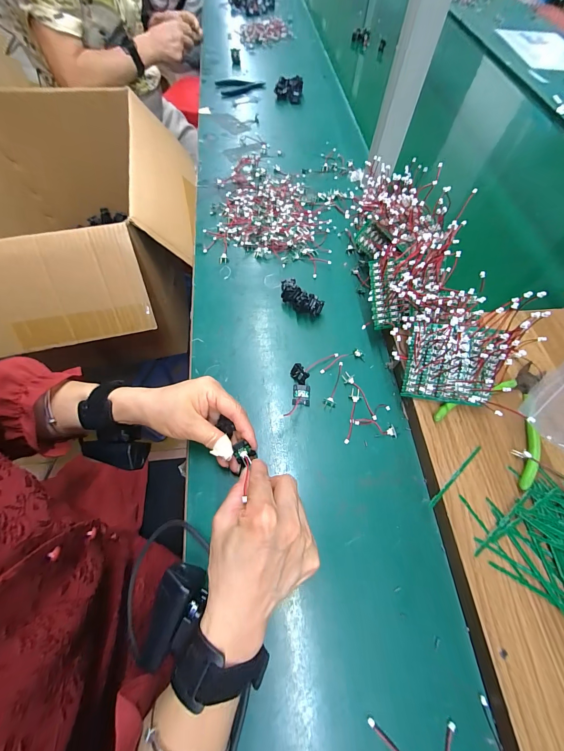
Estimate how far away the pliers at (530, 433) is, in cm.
32.8
